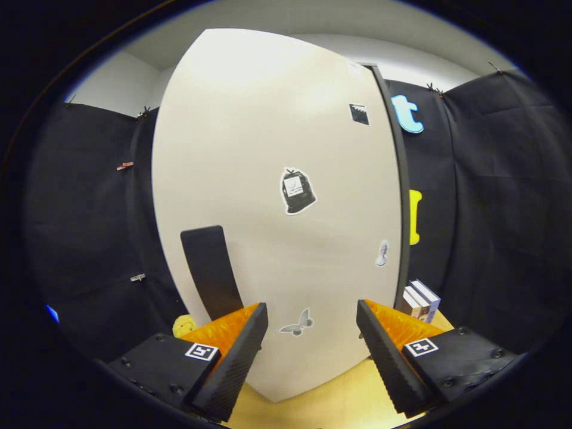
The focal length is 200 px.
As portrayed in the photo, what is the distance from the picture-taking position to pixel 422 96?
724 mm

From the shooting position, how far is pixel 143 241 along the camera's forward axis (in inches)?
33.83

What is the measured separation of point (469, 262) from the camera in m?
0.679

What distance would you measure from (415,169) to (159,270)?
1462mm

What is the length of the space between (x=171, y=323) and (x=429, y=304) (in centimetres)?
123.3

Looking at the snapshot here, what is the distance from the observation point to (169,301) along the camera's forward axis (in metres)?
0.874

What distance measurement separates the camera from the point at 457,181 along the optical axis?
2.483 ft

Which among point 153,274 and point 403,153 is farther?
point 153,274

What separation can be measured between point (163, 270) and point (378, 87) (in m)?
1.216

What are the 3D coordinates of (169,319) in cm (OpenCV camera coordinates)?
(-69.7, 66.5, 81.0)

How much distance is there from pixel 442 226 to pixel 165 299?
162.2cm

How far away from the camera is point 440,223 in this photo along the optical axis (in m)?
0.805

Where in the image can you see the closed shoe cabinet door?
(276, 196)

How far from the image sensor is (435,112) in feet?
2.385

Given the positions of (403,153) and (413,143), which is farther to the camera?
(413,143)

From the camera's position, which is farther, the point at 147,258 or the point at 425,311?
the point at 147,258

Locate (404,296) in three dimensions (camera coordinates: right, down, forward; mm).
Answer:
(369, 298, 483)

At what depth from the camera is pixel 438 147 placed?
0.756 m
